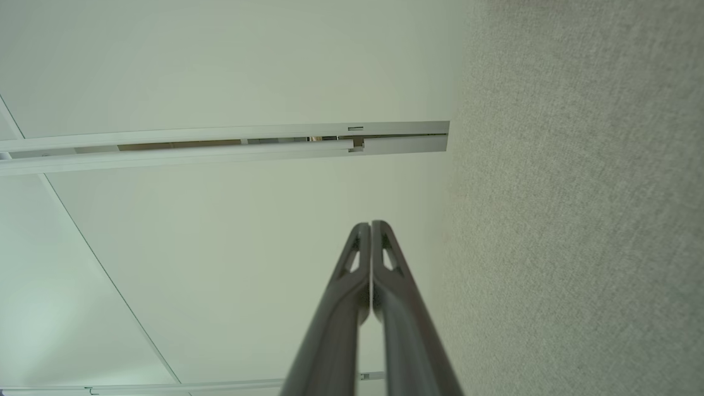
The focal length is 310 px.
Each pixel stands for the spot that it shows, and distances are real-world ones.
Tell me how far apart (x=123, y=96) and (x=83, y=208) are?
0.341 m

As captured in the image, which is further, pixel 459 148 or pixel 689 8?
pixel 459 148

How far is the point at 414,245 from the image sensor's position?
35.17 inches

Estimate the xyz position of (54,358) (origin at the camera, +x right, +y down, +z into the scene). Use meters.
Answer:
(-1.118, 0.603, 1.124)

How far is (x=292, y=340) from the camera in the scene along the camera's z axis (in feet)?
3.630

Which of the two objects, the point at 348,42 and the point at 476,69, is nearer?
the point at 476,69

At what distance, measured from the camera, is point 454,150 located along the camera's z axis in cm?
37.6

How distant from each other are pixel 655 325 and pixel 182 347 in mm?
1338

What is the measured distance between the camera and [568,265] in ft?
0.585

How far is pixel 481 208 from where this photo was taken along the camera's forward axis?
0.293 meters

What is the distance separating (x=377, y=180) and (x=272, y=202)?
0.903ft

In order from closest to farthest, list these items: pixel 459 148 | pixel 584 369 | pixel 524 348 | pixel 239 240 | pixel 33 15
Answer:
pixel 584 369 → pixel 524 348 → pixel 459 148 → pixel 33 15 → pixel 239 240

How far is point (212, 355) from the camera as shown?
1.153 meters

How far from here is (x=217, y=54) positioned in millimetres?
628

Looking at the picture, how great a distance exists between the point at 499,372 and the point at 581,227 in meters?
0.171

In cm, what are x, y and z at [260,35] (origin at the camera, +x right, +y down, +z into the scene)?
(-17.9, -31.8, 61.3)

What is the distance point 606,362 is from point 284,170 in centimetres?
69.4

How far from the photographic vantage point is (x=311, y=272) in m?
0.940

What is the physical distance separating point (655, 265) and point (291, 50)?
64.9 cm

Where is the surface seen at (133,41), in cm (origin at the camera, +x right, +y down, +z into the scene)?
(-42.7, -30.7, 61.0)

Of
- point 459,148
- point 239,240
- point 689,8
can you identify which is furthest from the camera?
point 239,240

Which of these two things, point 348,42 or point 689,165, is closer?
point 689,165

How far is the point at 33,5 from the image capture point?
0.571 m
